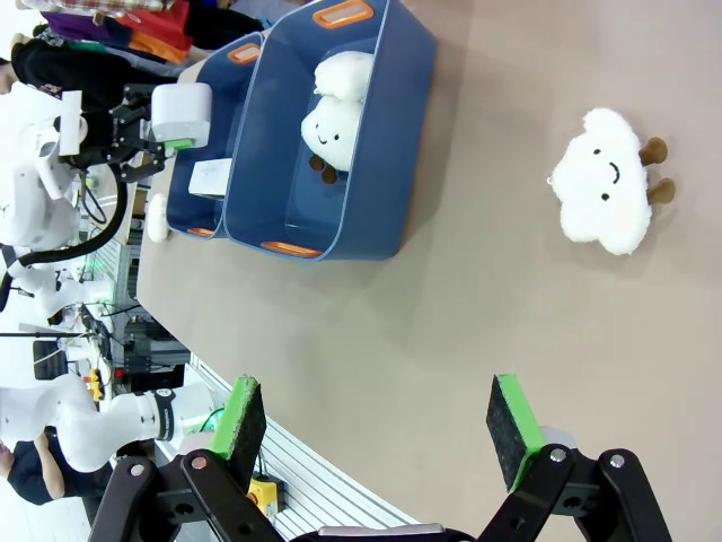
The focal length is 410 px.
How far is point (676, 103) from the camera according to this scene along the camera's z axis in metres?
0.228

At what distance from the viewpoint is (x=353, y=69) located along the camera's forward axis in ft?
1.213

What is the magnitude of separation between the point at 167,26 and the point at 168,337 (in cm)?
169.9

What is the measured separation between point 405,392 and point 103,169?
237.5 cm

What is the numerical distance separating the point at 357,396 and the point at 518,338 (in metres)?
0.192

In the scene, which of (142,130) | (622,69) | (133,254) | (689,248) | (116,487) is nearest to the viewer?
(116,487)

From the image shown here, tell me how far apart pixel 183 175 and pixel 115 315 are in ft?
4.477

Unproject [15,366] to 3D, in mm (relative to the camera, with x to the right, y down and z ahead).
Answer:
(-2745, 700, 2333)

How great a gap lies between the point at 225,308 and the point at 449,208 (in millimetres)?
409

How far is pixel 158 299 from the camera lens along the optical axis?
830mm

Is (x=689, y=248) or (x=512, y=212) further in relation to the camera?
(x=512, y=212)

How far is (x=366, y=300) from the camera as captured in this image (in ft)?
1.407

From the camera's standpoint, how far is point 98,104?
1600mm

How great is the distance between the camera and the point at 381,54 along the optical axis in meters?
0.312

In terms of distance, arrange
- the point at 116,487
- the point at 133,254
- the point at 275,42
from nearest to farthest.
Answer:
the point at 116,487 → the point at 275,42 → the point at 133,254

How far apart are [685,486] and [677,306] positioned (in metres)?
0.139

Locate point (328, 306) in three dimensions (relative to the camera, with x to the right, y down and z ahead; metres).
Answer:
(-0.038, 0.033, 0.465)

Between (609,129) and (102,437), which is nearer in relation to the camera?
(609,129)

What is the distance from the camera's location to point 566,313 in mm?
290

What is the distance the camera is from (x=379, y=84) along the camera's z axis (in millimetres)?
319

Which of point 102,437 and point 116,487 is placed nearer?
point 116,487

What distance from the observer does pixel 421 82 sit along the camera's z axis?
365 mm

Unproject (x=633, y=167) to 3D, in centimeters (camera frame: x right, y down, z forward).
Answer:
(18.4, -7.5, 22.6)
